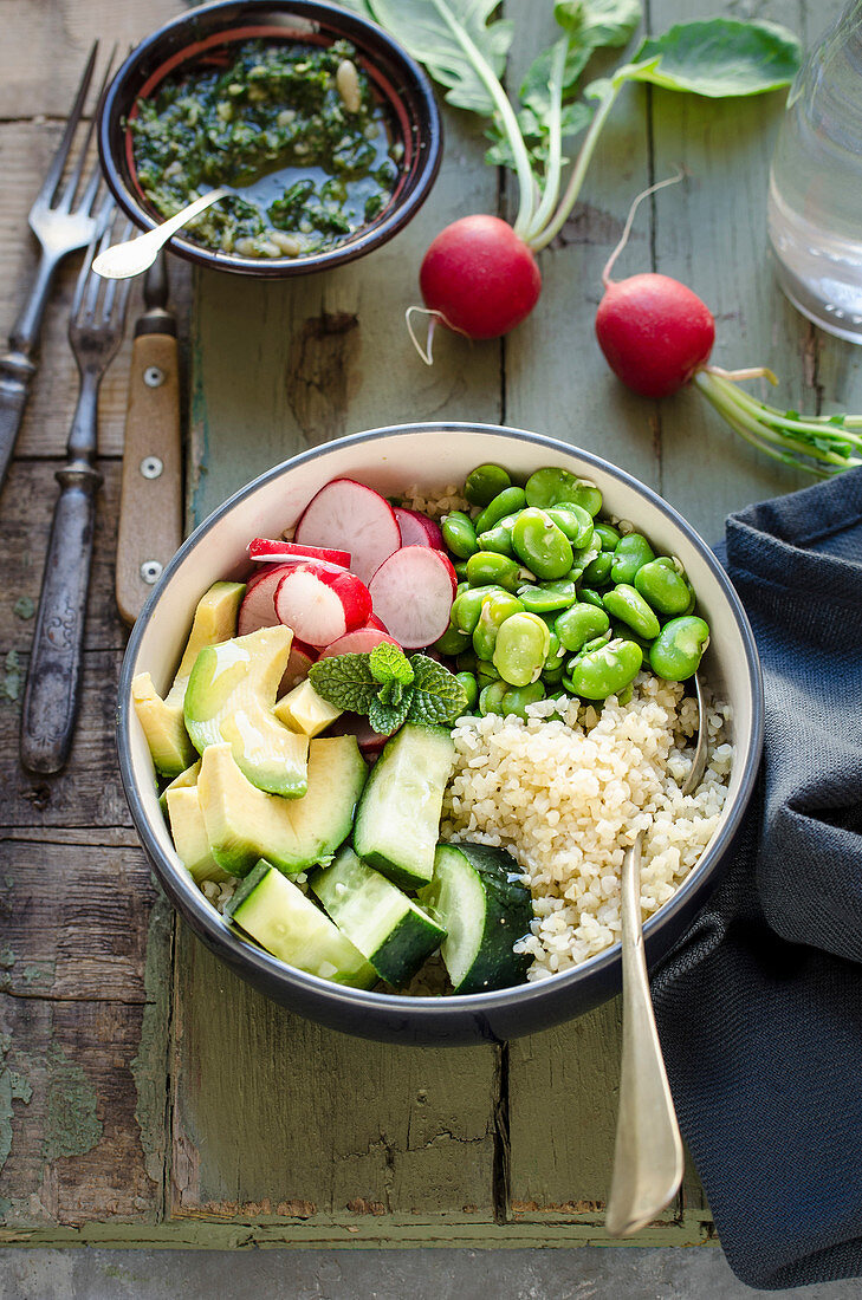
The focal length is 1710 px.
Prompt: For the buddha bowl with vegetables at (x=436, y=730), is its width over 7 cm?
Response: yes

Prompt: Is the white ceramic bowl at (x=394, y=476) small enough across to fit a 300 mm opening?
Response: yes

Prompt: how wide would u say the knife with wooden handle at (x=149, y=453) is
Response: roughly 1.8 cm

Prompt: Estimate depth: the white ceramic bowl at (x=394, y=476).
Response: roughly 49.7 cm

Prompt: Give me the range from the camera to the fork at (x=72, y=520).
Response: roughly 53.3 cm

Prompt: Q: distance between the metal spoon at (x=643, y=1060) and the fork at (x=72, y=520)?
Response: roughly 25.7 cm

